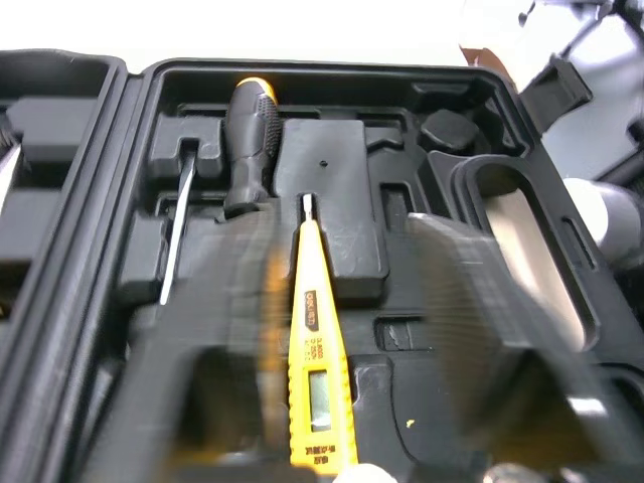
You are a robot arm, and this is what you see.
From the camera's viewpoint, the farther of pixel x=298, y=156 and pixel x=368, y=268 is pixel x=298, y=156.
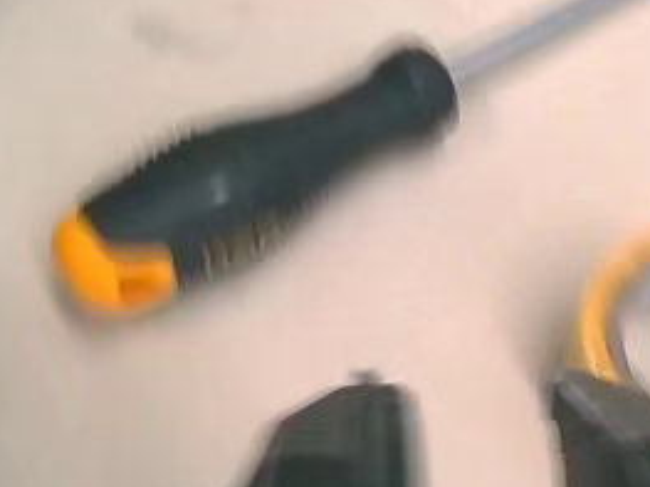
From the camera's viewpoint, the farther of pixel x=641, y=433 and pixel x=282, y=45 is pixel x=282, y=45.
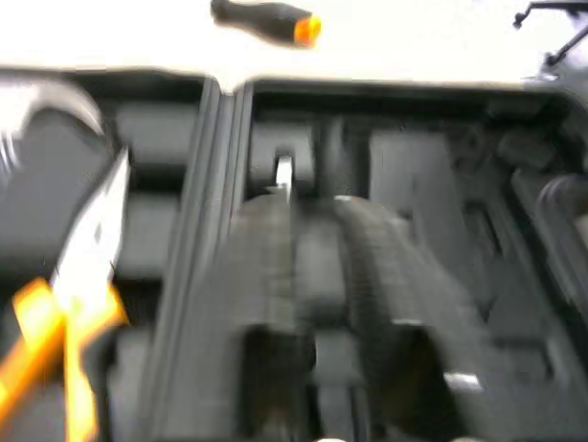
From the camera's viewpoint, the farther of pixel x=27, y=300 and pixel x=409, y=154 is pixel x=409, y=154.
